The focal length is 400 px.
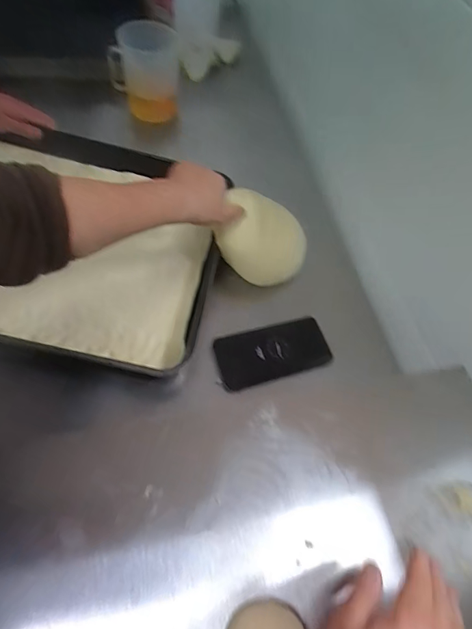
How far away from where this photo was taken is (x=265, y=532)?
36.0 cm

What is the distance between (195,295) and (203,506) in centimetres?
32.4

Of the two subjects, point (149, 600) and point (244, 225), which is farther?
point (244, 225)

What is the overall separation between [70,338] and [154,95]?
535 millimetres

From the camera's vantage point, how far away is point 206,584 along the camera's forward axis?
33.8 cm

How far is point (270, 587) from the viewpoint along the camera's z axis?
0.341 m

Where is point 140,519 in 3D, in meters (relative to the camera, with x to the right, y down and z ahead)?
(-0.084, 0.181, 0.358)

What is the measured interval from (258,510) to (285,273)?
363 millimetres

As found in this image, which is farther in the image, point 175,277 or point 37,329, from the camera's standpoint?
point 175,277

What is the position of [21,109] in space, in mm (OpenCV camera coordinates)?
(-352, -337, 664)

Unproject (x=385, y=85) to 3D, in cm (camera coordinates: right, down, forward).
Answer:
(32.6, -49.9, 88.3)

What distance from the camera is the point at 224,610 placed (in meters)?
0.329

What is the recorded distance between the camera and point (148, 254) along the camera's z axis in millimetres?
637

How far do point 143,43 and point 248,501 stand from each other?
0.770 m

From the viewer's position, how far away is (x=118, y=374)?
534 millimetres

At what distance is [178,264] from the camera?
63.4cm

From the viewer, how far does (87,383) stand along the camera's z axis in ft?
1.708

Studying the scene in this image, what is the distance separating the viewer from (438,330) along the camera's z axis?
806 mm

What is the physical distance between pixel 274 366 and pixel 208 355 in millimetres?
94

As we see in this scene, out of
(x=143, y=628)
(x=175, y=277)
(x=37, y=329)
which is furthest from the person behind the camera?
(x=175, y=277)

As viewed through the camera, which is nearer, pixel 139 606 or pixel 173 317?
pixel 139 606

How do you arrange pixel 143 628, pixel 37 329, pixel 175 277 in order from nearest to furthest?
pixel 143 628 → pixel 37 329 → pixel 175 277

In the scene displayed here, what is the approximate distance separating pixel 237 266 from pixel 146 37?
0.470 meters
